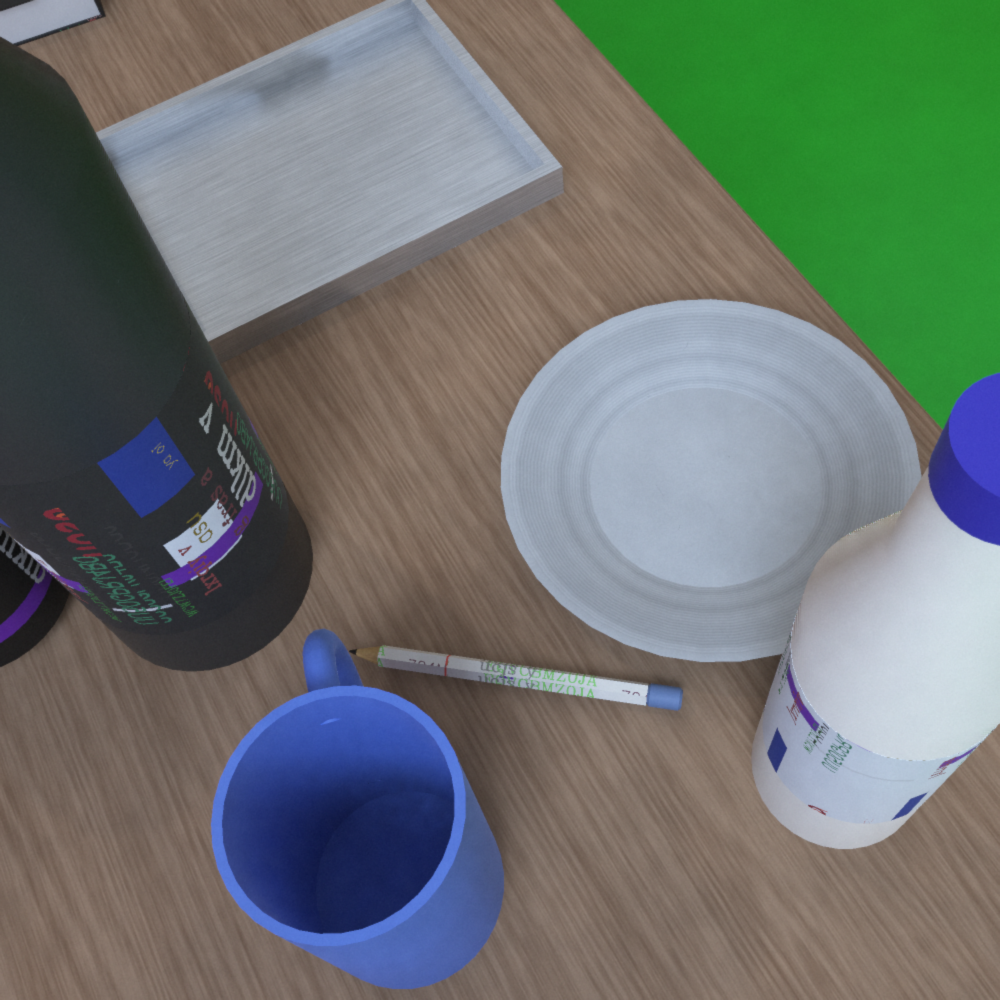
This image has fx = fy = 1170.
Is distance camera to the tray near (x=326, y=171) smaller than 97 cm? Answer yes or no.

yes

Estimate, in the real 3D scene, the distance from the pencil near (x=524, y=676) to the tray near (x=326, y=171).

approx 28.4 cm

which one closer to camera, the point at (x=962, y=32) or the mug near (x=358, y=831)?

The mug near (x=358, y=831) is the nearer one.

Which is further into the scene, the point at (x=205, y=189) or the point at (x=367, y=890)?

The more distant is the point at (x=205, y=189).

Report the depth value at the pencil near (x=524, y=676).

Looks like 44.1 cm.

